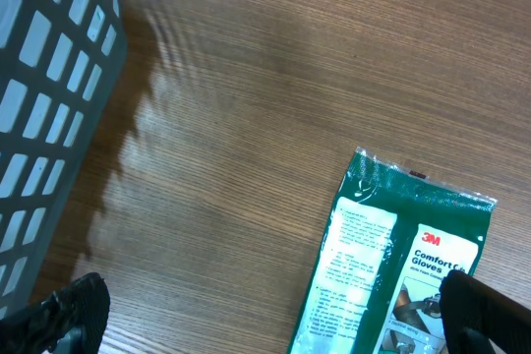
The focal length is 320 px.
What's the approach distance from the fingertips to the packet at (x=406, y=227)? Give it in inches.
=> 6.1
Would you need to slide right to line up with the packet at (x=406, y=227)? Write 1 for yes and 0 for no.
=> 1
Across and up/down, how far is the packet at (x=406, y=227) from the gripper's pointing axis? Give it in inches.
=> 4.4 to the right, 3.4 down
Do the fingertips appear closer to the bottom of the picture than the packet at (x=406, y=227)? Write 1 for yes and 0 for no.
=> 1
